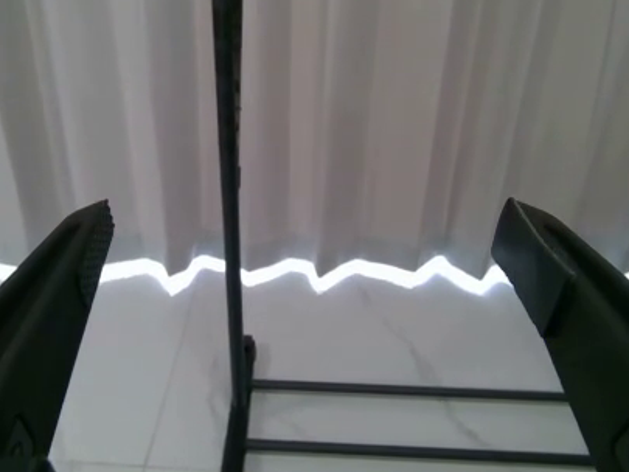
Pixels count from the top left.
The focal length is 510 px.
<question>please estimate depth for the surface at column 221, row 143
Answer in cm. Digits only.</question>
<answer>65.6</answer>
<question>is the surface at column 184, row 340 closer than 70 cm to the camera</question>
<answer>no</answer>
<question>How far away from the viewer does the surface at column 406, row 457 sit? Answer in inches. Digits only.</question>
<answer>35.9</answer>
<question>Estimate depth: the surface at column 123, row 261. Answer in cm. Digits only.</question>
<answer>131.3</answer>
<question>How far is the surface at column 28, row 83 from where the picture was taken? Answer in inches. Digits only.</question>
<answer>43.6</answer>
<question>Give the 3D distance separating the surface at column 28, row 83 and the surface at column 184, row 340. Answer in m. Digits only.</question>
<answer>0.698</answer>
